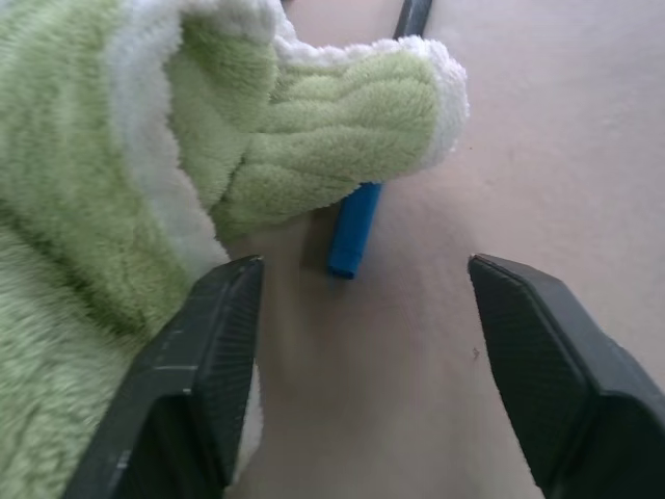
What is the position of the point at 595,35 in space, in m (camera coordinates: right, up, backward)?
(0.093, 0.077, -0.144)

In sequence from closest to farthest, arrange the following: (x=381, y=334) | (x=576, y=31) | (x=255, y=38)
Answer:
(x=255, y=38), (x=381, y=334), (x=576, y=31)

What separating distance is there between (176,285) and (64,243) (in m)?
0.025

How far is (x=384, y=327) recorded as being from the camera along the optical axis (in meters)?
0.112

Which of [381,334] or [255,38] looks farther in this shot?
[381,334]

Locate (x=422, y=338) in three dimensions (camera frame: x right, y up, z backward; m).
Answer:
(0.024, -0.023, -0.109)

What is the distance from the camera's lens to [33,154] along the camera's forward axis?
2.87 inches

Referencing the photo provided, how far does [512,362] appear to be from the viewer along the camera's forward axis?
0.257 ft

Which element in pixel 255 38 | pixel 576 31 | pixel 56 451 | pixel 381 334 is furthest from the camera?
pixel 576 31

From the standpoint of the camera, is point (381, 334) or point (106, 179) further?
point (381, 334)

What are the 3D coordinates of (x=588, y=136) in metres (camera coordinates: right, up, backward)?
(0.081, 0.036, -0.129)

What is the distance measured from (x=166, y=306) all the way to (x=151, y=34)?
1.86 inches

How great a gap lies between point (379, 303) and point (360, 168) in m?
0.038

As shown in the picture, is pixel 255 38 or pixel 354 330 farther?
pixel 354 330

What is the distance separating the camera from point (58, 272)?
0.081 m

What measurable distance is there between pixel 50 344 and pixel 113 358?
0.037 feet

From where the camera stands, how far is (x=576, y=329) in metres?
0.066

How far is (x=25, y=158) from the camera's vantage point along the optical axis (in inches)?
2.89

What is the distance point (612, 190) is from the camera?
0.121 m

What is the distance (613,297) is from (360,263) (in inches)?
2.68

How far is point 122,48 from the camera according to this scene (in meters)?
0.066

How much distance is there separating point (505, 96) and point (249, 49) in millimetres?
90

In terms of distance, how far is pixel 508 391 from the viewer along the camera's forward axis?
80mm
